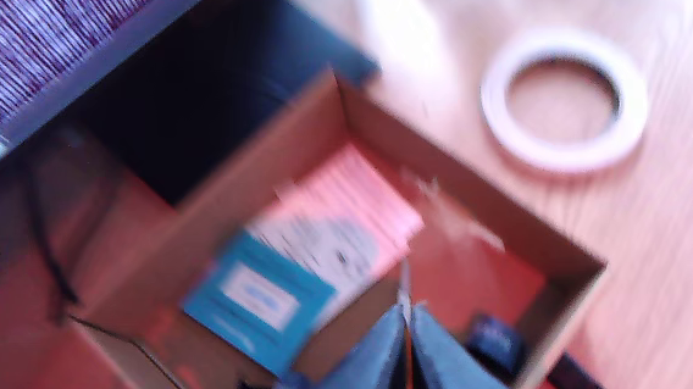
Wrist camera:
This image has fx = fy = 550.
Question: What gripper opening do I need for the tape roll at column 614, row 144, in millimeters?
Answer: 116 mm

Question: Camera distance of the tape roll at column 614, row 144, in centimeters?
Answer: 37.8 cm

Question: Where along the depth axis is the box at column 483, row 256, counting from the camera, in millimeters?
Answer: 359 mm

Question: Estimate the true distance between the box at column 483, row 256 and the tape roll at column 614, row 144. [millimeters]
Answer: 120 mm

